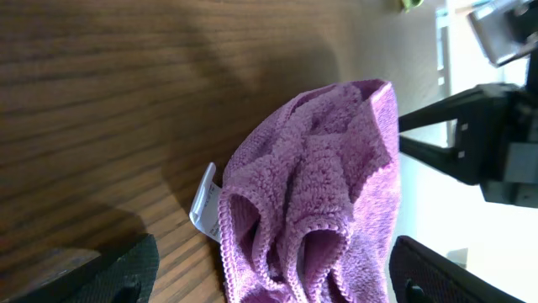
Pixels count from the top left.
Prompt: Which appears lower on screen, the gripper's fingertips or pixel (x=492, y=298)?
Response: In the picture, pixel (x=492, y=298) appears lower than the gripper's fingertips.

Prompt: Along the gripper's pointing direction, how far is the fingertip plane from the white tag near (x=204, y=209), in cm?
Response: Looks like 2.3 centimetres.

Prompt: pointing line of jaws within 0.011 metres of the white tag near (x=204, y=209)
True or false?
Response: false

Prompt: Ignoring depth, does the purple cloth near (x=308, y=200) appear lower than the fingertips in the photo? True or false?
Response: False.

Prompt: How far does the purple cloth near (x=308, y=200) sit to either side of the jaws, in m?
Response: Should be 0.014 metres to the right.

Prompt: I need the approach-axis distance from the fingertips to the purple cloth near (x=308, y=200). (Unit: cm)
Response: Something like 0.7 centimetres.

